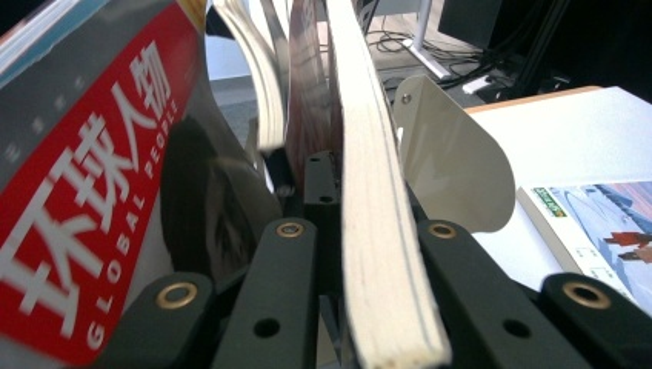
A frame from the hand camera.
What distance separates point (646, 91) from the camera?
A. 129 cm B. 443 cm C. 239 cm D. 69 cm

A.

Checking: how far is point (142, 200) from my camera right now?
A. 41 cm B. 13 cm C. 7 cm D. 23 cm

B.

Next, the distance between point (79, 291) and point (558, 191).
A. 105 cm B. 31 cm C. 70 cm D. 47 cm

D.

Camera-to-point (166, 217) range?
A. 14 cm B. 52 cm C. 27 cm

A.

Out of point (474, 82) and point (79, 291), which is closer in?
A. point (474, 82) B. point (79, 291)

B.

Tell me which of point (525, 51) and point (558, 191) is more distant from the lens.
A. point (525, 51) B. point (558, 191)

A.

